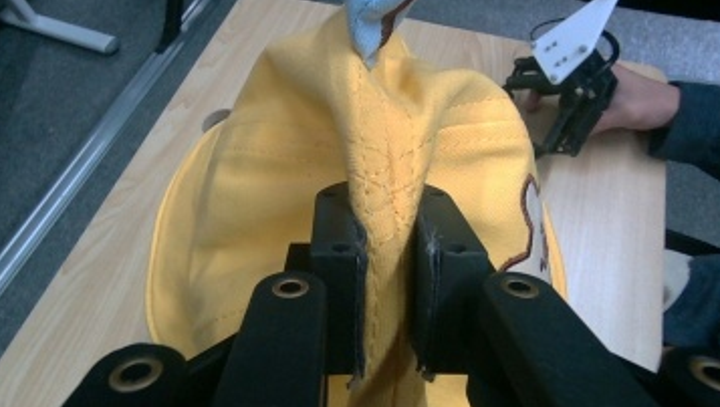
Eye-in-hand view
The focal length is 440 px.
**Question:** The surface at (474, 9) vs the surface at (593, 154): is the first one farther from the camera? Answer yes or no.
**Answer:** yes

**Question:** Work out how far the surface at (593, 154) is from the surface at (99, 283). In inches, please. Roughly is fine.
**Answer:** 22 in

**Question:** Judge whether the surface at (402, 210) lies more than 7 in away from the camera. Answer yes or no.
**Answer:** no

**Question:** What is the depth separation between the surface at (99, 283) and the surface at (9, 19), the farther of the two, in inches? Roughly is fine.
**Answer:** 43 in

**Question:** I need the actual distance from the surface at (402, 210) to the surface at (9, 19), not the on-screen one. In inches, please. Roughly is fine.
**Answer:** 81 in

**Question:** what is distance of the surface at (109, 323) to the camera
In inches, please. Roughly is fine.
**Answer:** 17 in

